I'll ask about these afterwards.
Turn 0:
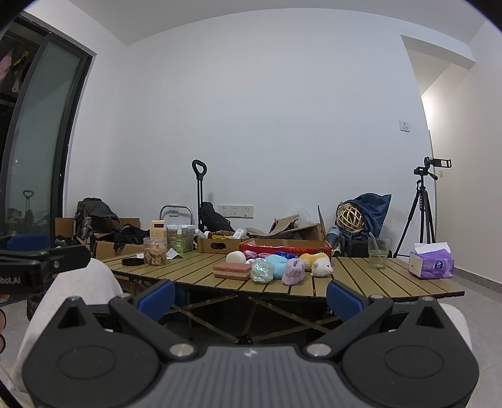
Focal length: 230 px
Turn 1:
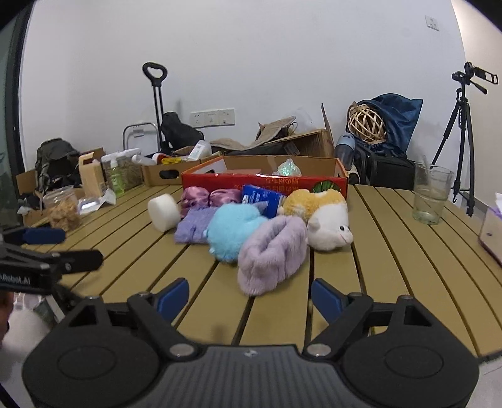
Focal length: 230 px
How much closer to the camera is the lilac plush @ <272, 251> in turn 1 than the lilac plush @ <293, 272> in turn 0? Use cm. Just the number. 34.5
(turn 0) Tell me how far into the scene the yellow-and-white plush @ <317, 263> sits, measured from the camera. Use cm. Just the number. 64.9
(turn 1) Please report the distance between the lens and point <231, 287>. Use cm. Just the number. 24.8
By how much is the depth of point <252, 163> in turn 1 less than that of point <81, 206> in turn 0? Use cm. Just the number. 96.3
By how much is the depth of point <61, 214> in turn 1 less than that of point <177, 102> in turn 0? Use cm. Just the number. 134.9
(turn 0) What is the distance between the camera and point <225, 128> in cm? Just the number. 166.1
